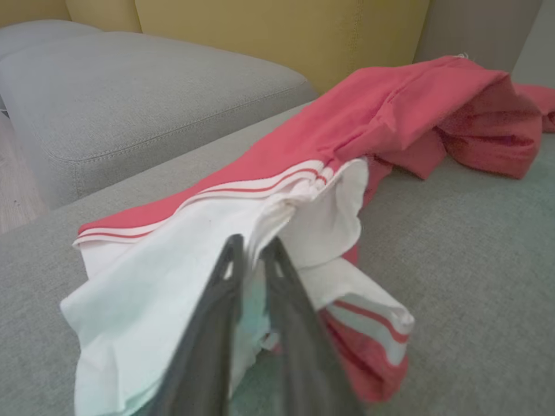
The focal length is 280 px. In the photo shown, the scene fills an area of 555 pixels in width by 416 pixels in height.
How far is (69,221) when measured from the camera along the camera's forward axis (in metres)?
0.206

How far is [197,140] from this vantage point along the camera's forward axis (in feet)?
1.537

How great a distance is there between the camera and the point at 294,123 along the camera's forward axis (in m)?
0.215

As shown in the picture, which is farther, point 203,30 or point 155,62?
point 203,30

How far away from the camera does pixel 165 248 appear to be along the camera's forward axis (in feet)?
0.440

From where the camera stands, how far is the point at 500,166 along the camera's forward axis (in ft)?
0.783

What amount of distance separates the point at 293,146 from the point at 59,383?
18.5 cm

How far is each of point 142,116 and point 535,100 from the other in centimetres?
49.4

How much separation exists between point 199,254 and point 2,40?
1847 millimetres

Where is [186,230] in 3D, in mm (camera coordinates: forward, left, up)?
(137, 45, -11)

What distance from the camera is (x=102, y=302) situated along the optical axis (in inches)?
4.87

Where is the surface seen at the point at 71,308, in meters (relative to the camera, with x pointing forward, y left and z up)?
(0.120, 0.096, -0.047)

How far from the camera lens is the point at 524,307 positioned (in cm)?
15.5

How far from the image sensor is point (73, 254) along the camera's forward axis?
0.579 ft

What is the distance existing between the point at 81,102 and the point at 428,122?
1.733 ft

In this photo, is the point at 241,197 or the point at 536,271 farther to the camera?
the point at 536,271
